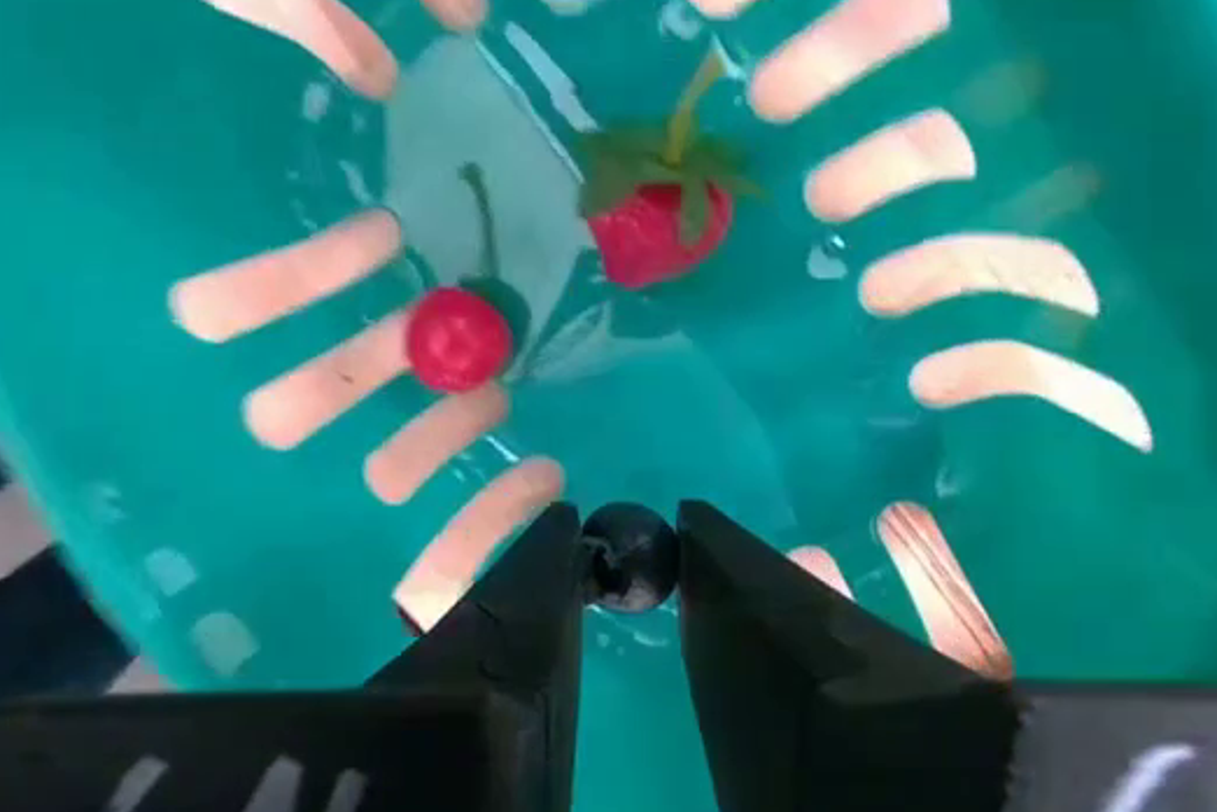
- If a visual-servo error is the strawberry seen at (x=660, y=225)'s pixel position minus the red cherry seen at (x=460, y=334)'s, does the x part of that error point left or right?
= right
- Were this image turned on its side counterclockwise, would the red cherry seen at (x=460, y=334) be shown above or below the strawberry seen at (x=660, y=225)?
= below
